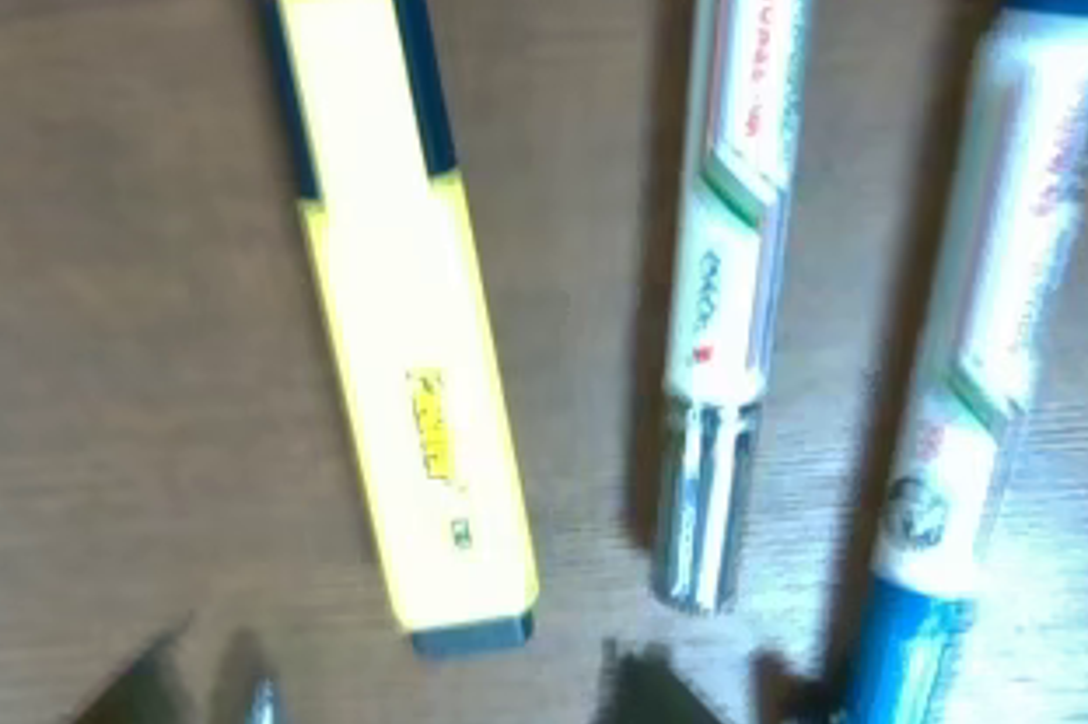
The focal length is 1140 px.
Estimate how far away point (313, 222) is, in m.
0.172
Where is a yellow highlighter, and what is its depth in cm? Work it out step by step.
Position in the image: (348, 5)
Opposite edges: (325, 319), (480, 288)
Span in pixels = sqrt((480 - 325)^2 + (319 - 288)^2) = 158 px
Actual span ≈ 2.4 cm
Distance from the camera = focal length * actual span / span in pixels = 1140 * 2.4 / 158 = 17.3 cm
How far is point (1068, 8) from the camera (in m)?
0.161
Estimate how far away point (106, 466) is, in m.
0.202
